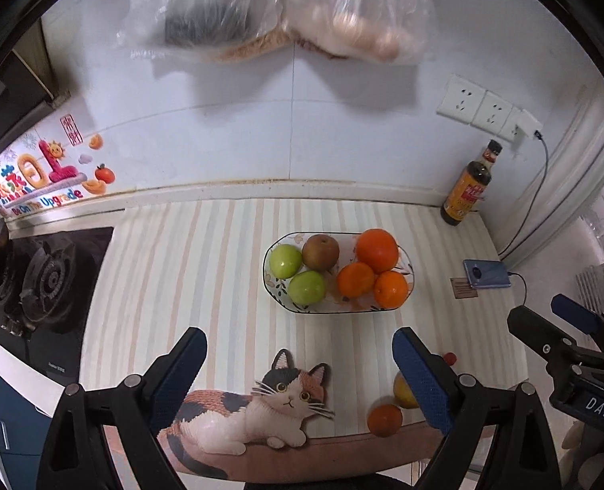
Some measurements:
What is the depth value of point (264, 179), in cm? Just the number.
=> 50
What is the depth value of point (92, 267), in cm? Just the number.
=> 41
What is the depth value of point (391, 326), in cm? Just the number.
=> 39
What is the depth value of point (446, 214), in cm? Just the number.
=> 53
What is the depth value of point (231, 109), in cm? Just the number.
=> 36
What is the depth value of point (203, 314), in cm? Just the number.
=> 38
